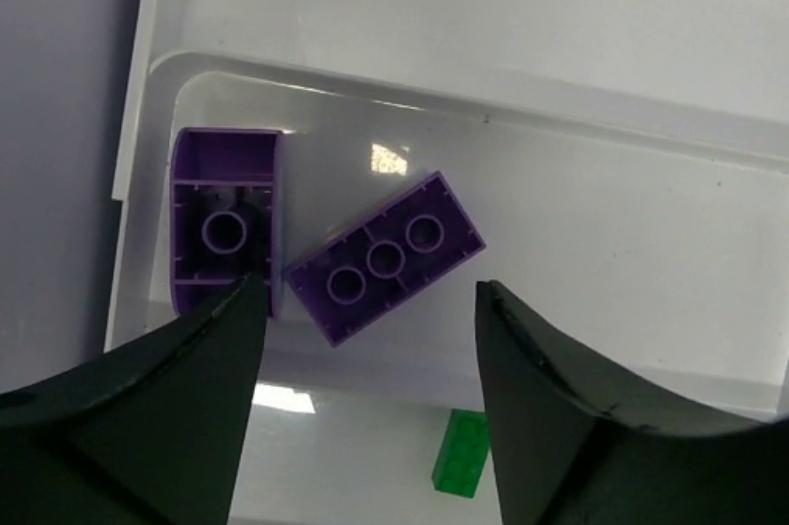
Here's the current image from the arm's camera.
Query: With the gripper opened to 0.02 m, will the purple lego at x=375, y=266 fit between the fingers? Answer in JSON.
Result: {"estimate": false}
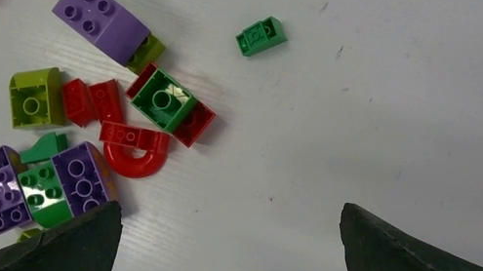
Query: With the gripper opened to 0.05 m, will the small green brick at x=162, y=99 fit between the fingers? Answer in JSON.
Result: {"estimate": true}
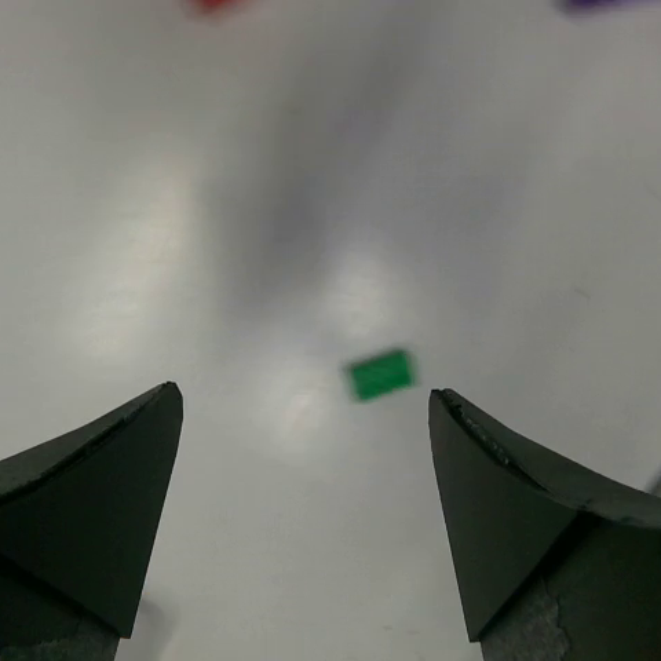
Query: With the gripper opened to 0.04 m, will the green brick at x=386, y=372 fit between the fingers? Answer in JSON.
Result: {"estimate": true}
